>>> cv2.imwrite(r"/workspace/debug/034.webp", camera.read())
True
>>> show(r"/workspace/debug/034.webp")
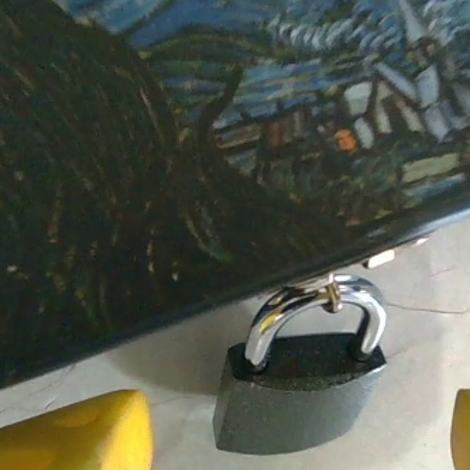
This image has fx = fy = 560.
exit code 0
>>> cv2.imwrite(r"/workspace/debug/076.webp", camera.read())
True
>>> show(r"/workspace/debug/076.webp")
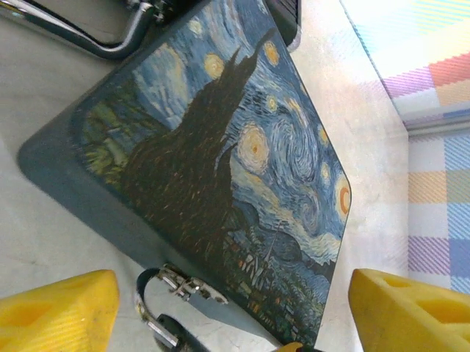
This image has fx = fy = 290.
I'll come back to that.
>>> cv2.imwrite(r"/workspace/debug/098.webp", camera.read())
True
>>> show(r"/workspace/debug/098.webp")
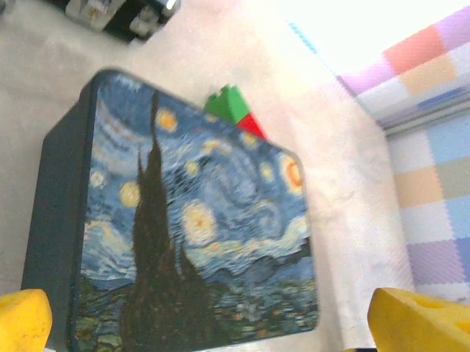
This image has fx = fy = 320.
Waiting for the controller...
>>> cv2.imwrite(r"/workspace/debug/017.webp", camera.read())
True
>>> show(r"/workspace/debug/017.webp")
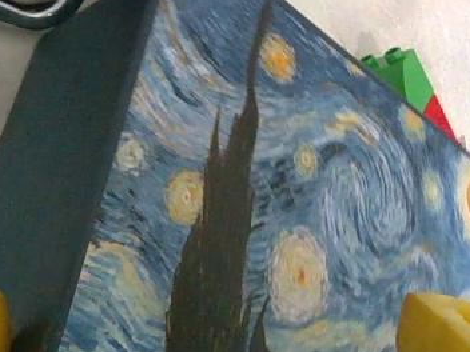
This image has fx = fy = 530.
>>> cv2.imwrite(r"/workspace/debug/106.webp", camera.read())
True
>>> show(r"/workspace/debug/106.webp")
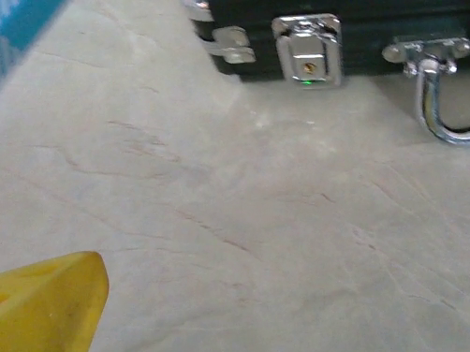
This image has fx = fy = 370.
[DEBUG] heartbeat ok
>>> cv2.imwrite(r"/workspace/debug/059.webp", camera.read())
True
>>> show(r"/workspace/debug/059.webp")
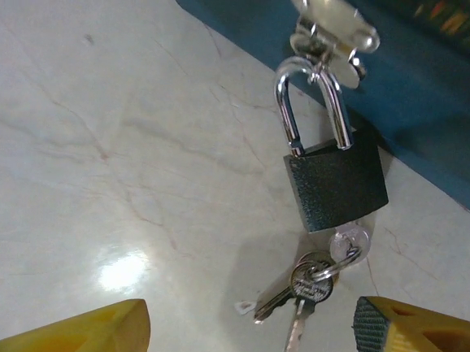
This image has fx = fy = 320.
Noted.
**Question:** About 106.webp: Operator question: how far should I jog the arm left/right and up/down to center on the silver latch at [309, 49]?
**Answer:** right: 0.9 cm; up: 3.7 cm

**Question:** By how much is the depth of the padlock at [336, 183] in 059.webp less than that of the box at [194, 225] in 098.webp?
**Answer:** 5.0 cm

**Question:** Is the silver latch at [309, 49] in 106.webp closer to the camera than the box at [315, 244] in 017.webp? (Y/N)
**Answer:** N

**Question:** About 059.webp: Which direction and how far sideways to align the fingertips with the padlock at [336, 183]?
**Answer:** right: 2.9 cm

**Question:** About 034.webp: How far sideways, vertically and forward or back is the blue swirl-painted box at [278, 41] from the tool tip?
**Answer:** left: 0.3 cm; up: 6.2 cm; forward: 0.0 cm

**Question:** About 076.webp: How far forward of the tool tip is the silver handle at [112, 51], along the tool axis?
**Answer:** 10.0 cm

